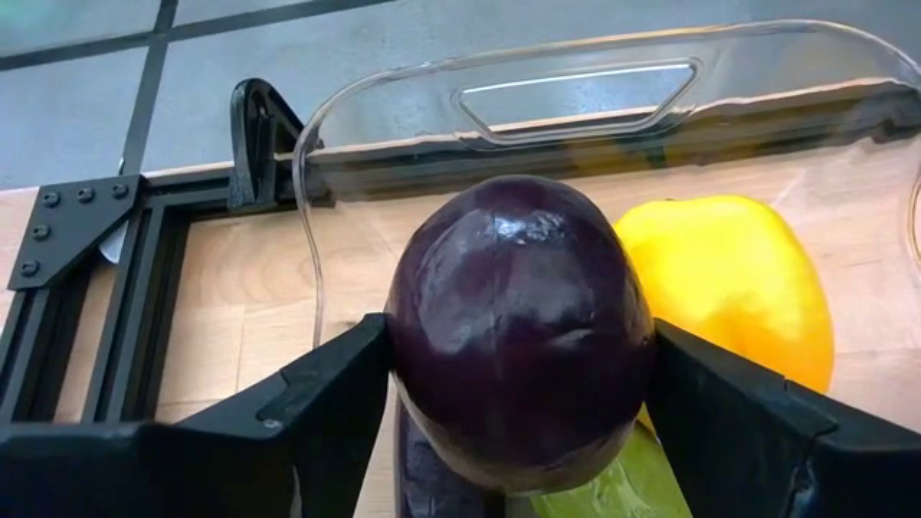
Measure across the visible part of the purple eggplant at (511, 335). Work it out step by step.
Real size ≈ 5.4 cm
Endpoints: (395, 352), (651, 316)
Apparent size = √((651 - 395)² + (352 - 316)²) = 259 px
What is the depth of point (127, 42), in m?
1.77
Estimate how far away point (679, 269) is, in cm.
14.7
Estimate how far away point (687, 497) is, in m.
0.09
